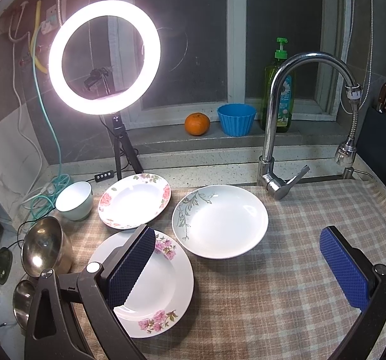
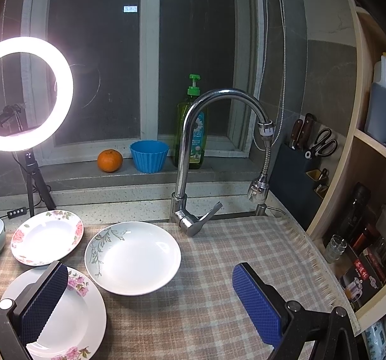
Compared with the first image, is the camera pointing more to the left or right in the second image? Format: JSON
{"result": "right"}
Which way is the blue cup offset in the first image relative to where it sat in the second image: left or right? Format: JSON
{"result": "right"}
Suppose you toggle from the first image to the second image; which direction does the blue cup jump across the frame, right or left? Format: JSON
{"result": "left"}
